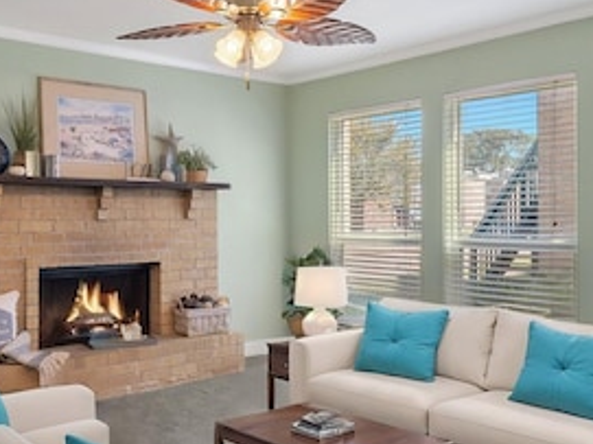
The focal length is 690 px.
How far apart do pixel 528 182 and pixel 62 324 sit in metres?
3.64

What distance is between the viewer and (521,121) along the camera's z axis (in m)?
5.15

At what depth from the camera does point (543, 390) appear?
10.9 ft

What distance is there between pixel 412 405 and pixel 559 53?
2.81 m

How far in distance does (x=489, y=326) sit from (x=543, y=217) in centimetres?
143

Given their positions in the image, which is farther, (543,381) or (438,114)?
(438,114)

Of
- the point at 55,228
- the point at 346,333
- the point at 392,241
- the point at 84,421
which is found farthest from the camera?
the point at 392,241

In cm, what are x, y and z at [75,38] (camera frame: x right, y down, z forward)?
(-170, -140, 515)

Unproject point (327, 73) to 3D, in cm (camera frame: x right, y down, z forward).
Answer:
(25, -136, 648)

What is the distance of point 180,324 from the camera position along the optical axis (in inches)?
222

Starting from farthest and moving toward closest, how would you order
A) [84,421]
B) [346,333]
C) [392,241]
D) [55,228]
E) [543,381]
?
[392,241] → [55,228] → [346,333] → [543,381] → [84,421]

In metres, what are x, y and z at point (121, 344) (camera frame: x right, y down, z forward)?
(-1.35, 0.94, 5.15)

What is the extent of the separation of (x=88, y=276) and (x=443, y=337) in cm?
291

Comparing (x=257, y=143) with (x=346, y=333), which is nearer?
(x=346, y=333)

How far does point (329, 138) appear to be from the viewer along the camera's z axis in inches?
257

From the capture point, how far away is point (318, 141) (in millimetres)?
6622

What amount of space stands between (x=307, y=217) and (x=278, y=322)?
3.52 feet

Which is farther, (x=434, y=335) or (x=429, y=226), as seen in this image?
(x=429, y=226)

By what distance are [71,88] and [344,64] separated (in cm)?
240

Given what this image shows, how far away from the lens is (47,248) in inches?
196

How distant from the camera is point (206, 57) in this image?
580 cm

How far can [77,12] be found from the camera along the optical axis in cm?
450

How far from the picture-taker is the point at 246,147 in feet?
21.4
